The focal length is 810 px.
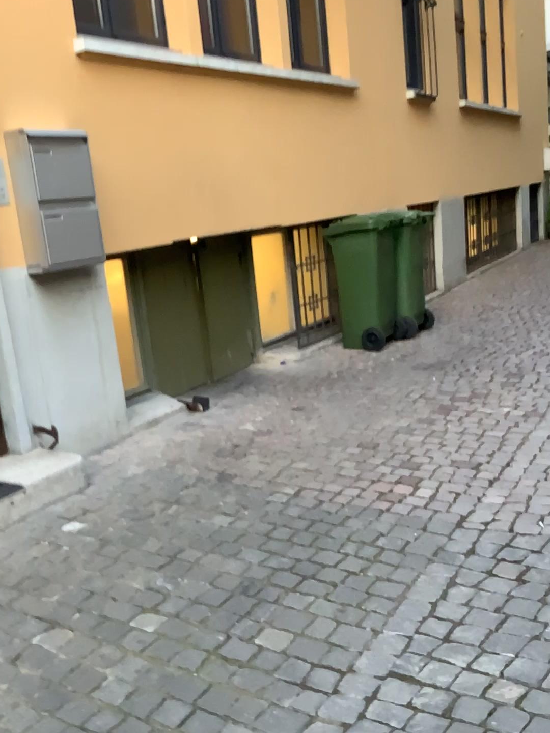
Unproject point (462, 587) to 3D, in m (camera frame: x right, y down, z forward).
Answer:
(0.64, 0.75, 2.77)

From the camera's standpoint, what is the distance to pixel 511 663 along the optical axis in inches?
90.0

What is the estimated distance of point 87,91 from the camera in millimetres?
4371

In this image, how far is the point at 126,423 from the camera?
486 centimetres

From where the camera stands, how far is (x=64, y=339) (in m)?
4.23

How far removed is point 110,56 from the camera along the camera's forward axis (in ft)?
14.7

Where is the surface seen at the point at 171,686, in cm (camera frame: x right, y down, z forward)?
(-30, 92, 230)

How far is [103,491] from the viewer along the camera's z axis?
3811 mm

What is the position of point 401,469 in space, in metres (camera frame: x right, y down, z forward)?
(0.61, 0.50, 3.95)

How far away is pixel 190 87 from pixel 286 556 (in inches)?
123

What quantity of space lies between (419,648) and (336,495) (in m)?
1.28

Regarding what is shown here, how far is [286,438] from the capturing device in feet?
14.8

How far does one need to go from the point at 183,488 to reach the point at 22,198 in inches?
63.4

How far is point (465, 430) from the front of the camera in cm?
445

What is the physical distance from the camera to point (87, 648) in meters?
2.51

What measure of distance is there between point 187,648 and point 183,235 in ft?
9.82

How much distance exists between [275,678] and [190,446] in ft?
7.30
